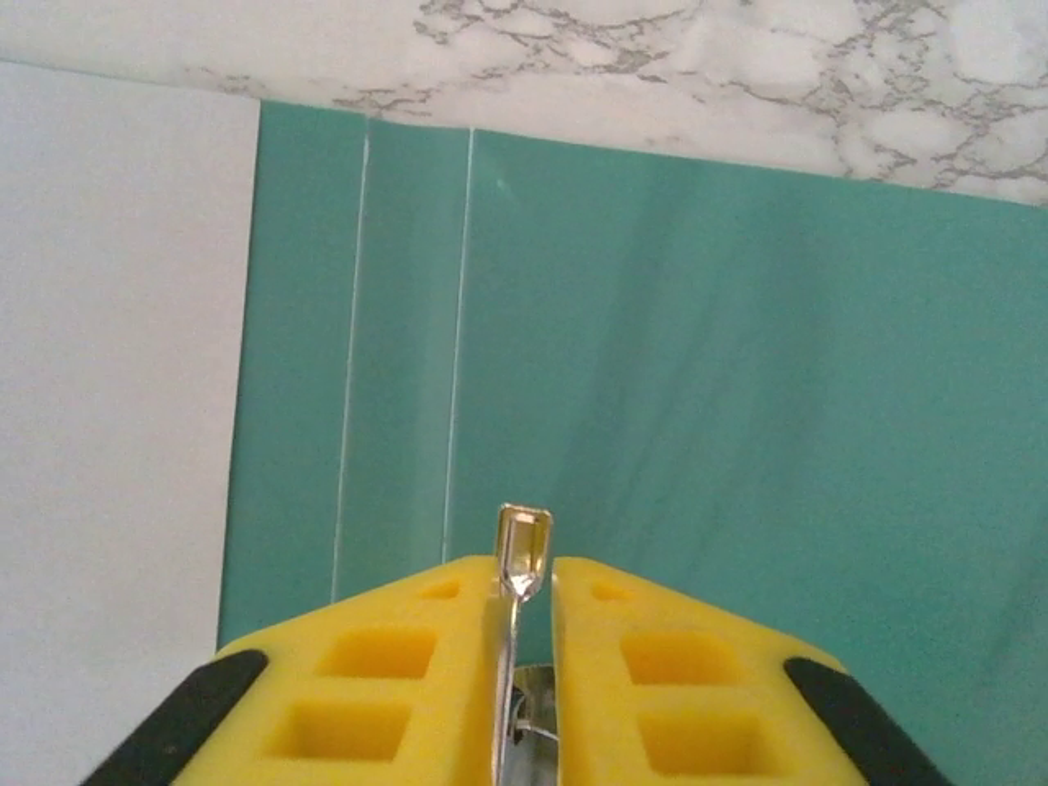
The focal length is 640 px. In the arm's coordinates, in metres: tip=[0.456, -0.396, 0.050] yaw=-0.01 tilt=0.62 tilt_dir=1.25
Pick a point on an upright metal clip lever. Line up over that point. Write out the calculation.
Upright metal clip lever: at (524, 541)
Where the gripper would land: (528, 589)
Offset right in the picture ~ -0.001 m
Offset up in the picture ~ 0.008 m
Picture right, in the arm's axes = (cos(yaw), sin(yaw)) = (cos(-0.01), sin(-0.01)) = (1.000, -0.010)
Picture up, in the arm's axes = (-sin(yaw), cos(yaw)) = (0.010, 1.000)
Move = offset right * picture right + offset up * picture up = -0.001 * (1.000, -0.010) + 0.008 * (0.010, 1.000) = (-0.001, 0.008) m
New position = tip + move = (0.456, -0.396) + (-0.001, 0.008) = (0.455, -0.388) m
Distance to move = sqrt((-0.001)**2 + 0.008**2) = 0.008 m
Lined up already (within 0.02 m)? 0.008 < 0.02, so yes
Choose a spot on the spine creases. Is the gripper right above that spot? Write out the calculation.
Spine creases: at (402, 328)
Where the gripper would land: (528, 589)
Offset right in the picture ~ -0.018 m
Offset up in the picture ~ 0.044 m
Picture right, in the arm's axes = (cos(yaw), sin(yaw)) = (cos(-0.01), sin(-0.01)) = (1.000, -0.010)
Picture up, in the arm's axes = (-sin(yaw), cos(yaw)) = (0.010, 1.000)
Move = offset right * picture right + offset up * picture up = -0.018 * (1.000, -0.010) + 0.044 * (0.010, 1.000) = (-0.018, 0.044) m
New position = tip + move = (0.456, -0.396) + (-0.018, 0.044) = (0.438, -0.352) m
Distance to move = sqrt((-0.018)**2 + 0.044**2) = 0.048 m
Lined up (within 0.02 m)? 0.048 >= 0.02, so no
